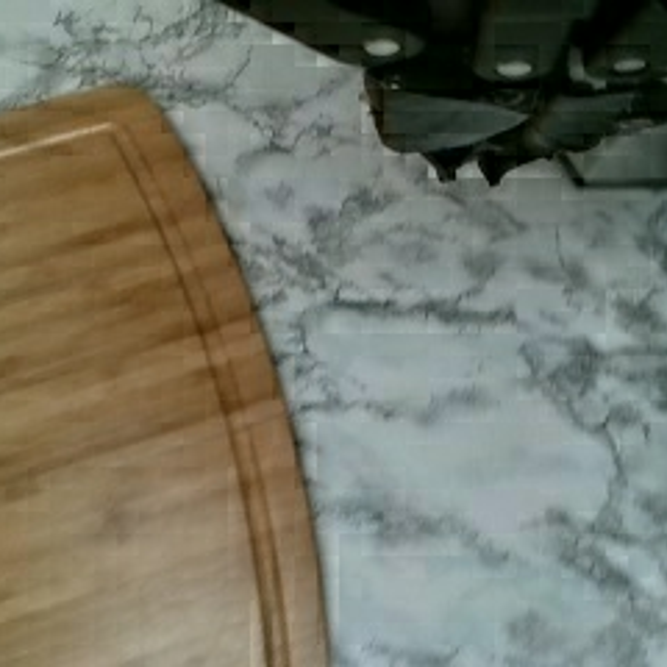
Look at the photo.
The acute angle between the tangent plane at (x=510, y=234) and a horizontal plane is 0 deg.
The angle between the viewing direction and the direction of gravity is 13 deg.
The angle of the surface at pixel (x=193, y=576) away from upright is 88 deg.
